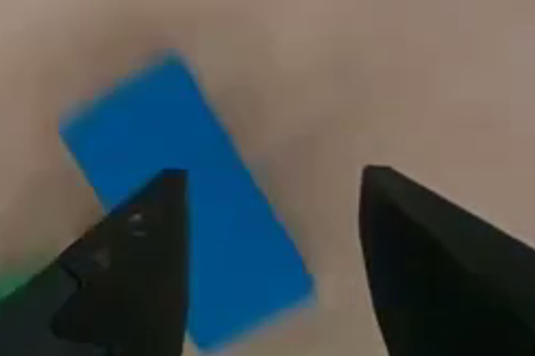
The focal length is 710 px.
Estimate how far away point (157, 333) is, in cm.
7.5
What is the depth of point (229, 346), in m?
0.17
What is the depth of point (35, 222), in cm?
16.2
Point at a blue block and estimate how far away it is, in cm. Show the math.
Location: (146, 129)
Edge pixels: (116, 88), (258, 324)
Apparent span = sqrt((258 - 116)^2 + (324 - 88)^2) = 275 px
Real span: about 5.9 cm
Distance from the camera = focal length * real span / apparent span = 710 * 5.9 / 275 = 15.2 cm
